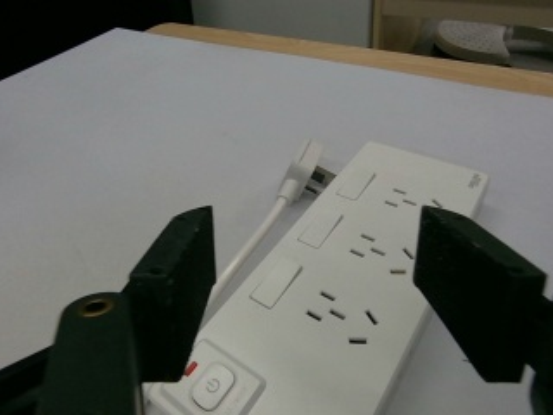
In the real scene, the surface at (247, 189) and the surface at (363, 66) are separated by 8.8 in, point to point.
The range from the camera to the surface at (123, 313) is 2.6 in.
From where the picture was taken, the surface at (431, 213) is about 3.8 in away.
